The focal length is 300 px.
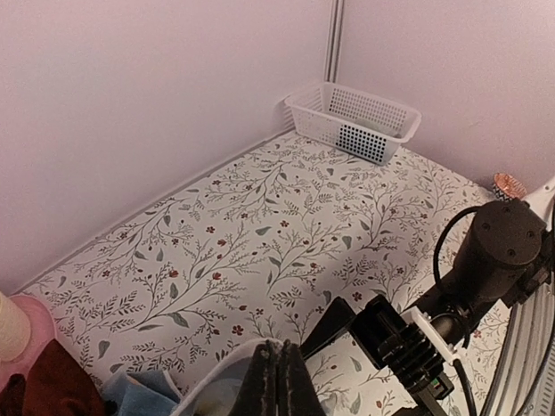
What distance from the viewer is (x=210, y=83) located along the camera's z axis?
23.54 inches

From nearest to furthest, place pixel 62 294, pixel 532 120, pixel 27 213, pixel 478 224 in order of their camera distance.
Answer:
pixel 478 224 < pixel 27 213 < pixel 62 294 < pixel 532 120

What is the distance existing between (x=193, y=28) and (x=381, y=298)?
21.72 inches

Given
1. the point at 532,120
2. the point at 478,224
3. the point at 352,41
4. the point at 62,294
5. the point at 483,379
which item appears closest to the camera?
the point at 478,224

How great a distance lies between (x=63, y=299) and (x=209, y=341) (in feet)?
0.892

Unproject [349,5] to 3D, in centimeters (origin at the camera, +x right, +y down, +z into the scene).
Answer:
(22.1, -61.6, 76.9)

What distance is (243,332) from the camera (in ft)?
1.365

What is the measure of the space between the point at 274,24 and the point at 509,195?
2.432ft

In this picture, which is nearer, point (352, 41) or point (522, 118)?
point (522, 118)

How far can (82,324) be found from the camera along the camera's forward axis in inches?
15.39

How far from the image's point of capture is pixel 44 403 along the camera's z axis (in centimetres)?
24.8

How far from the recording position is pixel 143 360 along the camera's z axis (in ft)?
1.204

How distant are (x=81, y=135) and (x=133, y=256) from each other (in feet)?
0.763

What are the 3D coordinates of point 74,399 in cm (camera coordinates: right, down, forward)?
(-26.7, 25.4, 28.4)

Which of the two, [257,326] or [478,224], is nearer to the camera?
[478,224]

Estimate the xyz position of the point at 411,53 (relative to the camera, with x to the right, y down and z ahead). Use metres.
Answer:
(0.382, -0.441, 0.733)

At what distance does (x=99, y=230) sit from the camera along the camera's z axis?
539mm

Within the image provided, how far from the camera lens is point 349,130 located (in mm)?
731

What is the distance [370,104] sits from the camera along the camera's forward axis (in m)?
0.887

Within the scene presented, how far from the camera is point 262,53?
0.670 metres

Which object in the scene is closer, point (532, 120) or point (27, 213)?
point (27, 213)

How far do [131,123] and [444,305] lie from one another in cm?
54.6

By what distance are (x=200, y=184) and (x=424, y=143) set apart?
26.31 inches
